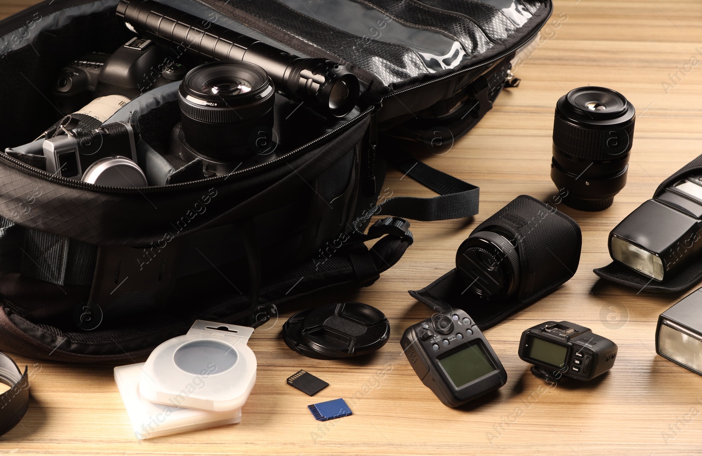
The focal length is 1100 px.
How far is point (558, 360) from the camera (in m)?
0.879
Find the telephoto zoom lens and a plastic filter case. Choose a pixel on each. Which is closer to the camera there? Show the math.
Telephoto zoom lens: at (592, 147), depth ≈ 103.3 cm
Plastic filter case: at (162, 413), depth ≈ 85.0 cm
Compare the depths: 85.0 < 103.3
Closer to the camera: plastic filter case
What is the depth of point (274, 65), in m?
0.957
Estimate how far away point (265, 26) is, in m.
1.072
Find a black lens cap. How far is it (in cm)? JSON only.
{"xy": [336, 331], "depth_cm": 91.6}
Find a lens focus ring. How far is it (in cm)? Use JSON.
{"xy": [592, 140], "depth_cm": 102.9}
